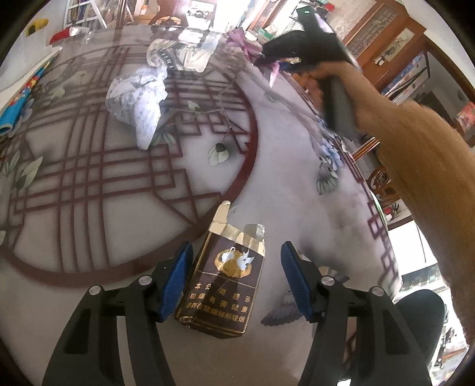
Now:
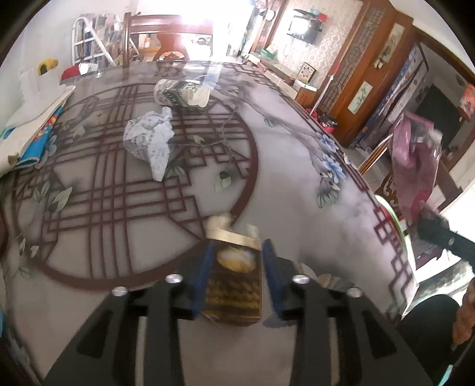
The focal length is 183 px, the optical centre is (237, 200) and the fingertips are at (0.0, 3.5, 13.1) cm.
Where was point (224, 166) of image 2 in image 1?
[221, 137]
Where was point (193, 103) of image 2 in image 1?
[190, 66]
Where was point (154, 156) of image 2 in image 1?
[141, 119]
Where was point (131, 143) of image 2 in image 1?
[115, 102]
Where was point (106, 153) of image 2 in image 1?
[85, 116]
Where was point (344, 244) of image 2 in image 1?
[341, 236]
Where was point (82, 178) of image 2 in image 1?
[55, 145]
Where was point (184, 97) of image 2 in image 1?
[181, 58]
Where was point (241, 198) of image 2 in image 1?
[240, 175]
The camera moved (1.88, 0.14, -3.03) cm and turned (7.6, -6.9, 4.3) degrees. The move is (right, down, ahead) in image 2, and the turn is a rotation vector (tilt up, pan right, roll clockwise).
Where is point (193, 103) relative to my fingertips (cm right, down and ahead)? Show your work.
In image 1: (190, 66)
Lens distortion: too large to triangulate
Depth by eye ≈ 27.3 cm
Right of the camera ≈ -7.5 cm
Down from the camera ≈ -16.4 cm
From the fingertips = (right, down, depth) - fingertips = (-7.5, -16.4, 27.3) - (0.0, 3.5, 13.1) = (-7.5, -19.9, 14.2) cm
Between the fingers? no
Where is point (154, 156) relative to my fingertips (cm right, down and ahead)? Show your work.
In image 1: (141, 119)
Lens distortion: too large to triangulate
Depth by eye ≈ 17.7 cm
Right of the camera ≈ -8.9 cm
Down from the camera ≈ -4.7 cm
From the fingertips = (right, down, depth) - fingertips = (-8.9, -4.7, 17.7) - (0.0, 3.5, 13.1) = (-8.9, -8.2, 4.6) cm
Between the fingers? no
